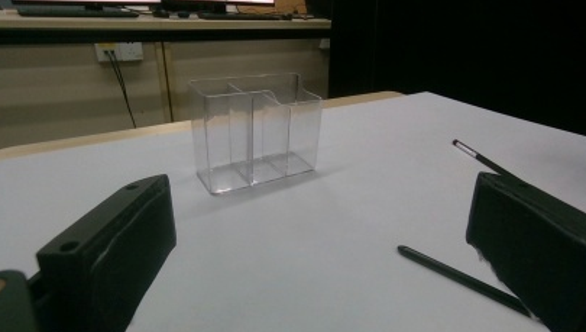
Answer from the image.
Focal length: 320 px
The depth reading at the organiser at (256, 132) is 30.2 cm.
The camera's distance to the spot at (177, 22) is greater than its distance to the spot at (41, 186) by 99.8 cm.
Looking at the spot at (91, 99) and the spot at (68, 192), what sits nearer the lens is the spot at (68, 192).
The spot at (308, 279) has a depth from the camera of 22.5 cm.
